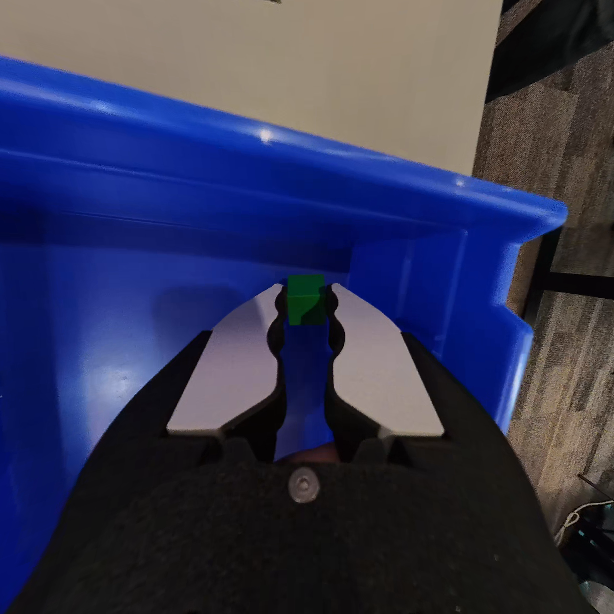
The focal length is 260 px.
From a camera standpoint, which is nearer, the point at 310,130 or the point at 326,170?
the point at 326,170

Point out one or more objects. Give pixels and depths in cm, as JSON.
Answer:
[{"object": "small green cube", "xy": [305, 299], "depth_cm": 12.9}, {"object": "blue box", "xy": [232, 186], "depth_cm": 7.1}]

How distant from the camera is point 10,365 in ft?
0.426

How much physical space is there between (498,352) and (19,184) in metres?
0.161

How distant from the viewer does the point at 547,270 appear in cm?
114.3

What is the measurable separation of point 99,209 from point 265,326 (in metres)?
0.094

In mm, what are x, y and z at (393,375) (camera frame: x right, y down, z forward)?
(26, 20, 77)

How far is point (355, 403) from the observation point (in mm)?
69

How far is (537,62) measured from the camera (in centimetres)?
60.4

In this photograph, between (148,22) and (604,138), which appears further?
(604,138)

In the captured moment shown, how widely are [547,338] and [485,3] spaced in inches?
64.86

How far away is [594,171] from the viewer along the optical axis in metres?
1.141

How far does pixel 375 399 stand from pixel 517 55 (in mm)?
977

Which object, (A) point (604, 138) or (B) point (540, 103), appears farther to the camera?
(A) point (604, 138)

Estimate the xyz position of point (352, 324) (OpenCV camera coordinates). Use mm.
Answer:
(17, 7, 98)

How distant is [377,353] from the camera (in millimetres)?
85

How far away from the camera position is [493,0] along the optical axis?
6.03 inches

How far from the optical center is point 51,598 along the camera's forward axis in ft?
0.129
